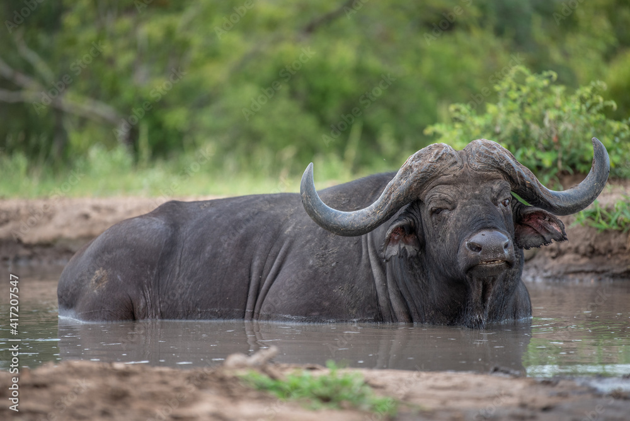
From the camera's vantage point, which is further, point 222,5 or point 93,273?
point 222,5

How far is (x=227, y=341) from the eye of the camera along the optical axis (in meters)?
11.5

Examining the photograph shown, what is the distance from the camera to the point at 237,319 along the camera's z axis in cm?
1413

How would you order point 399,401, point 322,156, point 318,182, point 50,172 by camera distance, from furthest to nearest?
point 322,156
point 50,172
point 318,182
point 399,401

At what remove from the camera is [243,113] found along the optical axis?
159ft

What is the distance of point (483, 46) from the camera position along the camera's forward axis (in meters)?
54.8

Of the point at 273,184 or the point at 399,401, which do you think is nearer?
the point at 399,401

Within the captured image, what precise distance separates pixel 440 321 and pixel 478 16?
149 feet

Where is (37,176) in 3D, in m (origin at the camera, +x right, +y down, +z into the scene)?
(-5.97, -0.73, 31.05)

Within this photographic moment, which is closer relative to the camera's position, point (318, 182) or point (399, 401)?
point (399, 401)

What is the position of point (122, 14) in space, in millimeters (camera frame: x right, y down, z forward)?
(-6373, -6478, 47781)

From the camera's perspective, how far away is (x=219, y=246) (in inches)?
574

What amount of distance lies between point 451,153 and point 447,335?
1.55 m

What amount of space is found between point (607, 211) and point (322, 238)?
17.0ft

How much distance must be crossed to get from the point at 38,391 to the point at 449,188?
17.7 feet

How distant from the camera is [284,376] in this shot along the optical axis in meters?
7.62

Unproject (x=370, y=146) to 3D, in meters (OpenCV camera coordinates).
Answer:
(2.06, -2.38, 53.81)

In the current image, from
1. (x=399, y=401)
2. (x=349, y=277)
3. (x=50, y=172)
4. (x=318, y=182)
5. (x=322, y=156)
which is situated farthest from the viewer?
(x=322, y=156)

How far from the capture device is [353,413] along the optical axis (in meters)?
6.70

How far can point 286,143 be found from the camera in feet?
163

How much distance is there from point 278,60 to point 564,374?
42126mm

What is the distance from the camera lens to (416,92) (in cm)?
5291

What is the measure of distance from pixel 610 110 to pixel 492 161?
16.1 m
